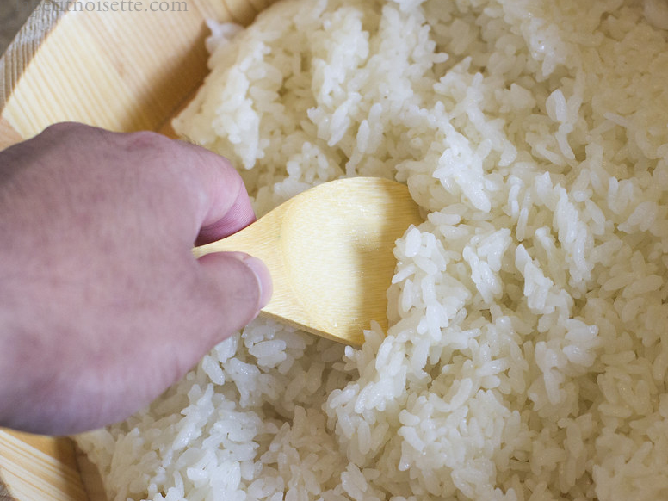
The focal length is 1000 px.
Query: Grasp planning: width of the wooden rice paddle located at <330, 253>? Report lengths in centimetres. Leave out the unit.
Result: 6.5
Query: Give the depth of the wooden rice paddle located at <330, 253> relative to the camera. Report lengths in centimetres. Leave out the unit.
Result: 35.5
